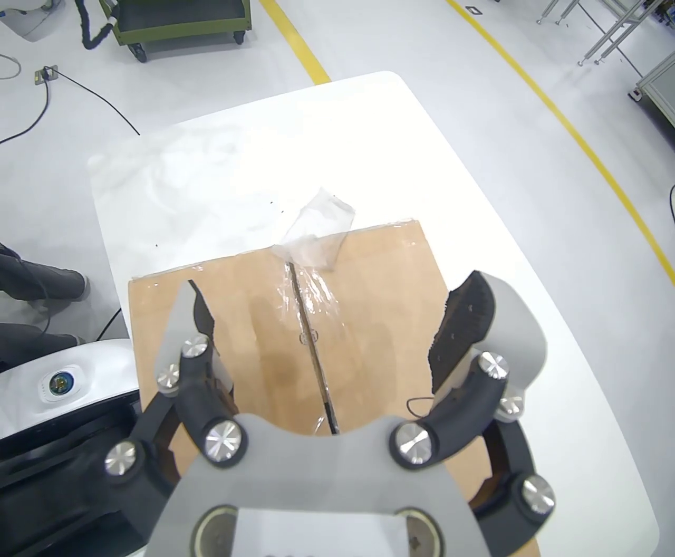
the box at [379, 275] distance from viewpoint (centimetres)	20.1
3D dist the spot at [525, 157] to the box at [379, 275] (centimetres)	174.7
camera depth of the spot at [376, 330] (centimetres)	18.9
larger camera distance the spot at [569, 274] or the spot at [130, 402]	spot at [569, 274]
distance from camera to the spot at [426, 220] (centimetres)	40.6
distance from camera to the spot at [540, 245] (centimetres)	119.7
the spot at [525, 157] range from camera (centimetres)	136.5
